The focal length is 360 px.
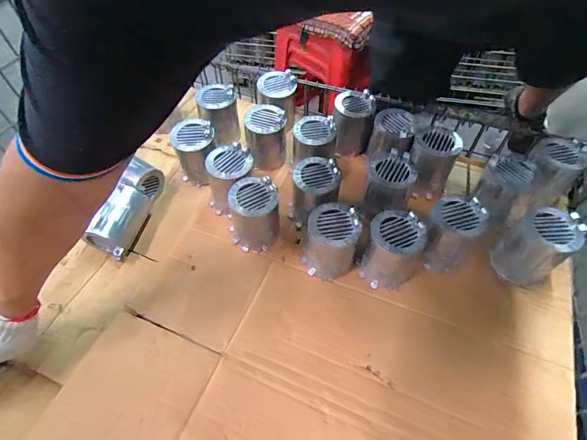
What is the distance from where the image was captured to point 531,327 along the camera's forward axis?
0.595m

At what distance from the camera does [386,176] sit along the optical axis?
2.106ft

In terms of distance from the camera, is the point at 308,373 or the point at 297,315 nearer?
the point at 308,373

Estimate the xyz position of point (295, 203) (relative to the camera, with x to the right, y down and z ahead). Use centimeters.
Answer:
(0.3, -3.4, 71.9)

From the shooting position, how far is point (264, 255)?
2.226ft

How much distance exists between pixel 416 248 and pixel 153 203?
523 millimetres

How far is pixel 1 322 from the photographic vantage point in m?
0.448

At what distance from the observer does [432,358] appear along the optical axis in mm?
565

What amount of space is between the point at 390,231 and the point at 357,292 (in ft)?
0.426

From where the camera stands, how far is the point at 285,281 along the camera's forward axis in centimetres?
64.6

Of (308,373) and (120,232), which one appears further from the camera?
(120,232)

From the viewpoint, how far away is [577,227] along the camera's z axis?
555 millimetres

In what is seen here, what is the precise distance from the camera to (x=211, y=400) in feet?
1.692

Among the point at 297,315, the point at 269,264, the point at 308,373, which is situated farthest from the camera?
the point at 269,264

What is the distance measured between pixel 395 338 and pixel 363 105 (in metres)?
0.465

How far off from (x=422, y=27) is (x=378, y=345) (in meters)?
0.522

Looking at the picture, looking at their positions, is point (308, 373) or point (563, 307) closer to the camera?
point (308, 373)

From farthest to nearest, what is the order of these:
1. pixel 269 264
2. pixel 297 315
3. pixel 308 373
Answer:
pixel 269 264 > pixel 297 315 > pixel 308 373

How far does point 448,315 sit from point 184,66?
1.844ft

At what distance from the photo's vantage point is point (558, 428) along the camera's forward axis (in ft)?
1.632

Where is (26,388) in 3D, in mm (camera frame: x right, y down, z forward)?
(-423, 267, 555)

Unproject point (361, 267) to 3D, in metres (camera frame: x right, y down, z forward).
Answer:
(0.123, 0.086, 0.650)

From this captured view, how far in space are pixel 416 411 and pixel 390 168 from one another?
0.395 meters
